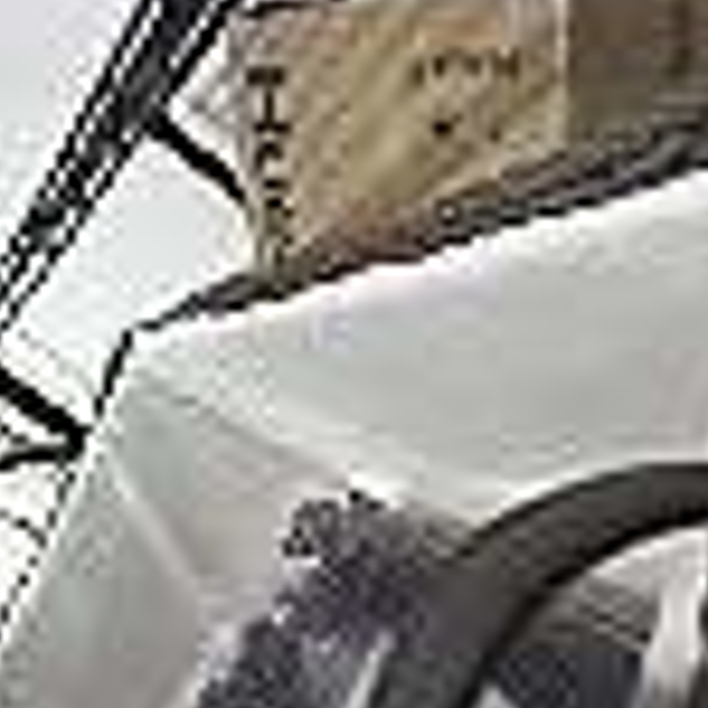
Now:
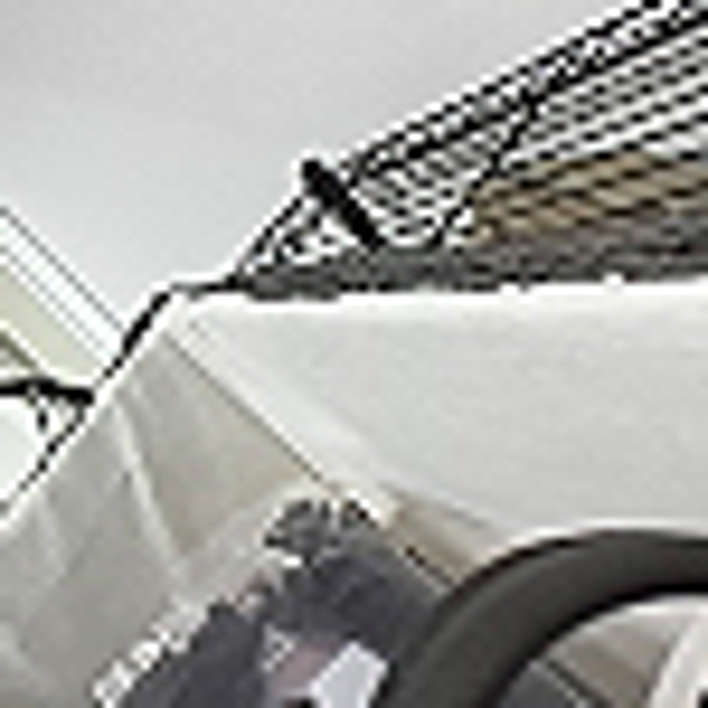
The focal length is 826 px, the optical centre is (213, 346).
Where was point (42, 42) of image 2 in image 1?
out of view
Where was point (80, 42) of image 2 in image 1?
out of view
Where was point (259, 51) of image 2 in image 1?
out of view
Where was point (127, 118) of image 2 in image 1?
out of view
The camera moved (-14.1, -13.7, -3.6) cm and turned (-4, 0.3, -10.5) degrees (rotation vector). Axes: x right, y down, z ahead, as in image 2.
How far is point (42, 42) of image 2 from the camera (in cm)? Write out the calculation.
In image 1: out of view, so can't triangulate
Depth ≈ 107.9 cm
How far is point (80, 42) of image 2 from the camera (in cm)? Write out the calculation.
In image 1: out of view, so can't triangulate
Depth ≈ 102.9 cm
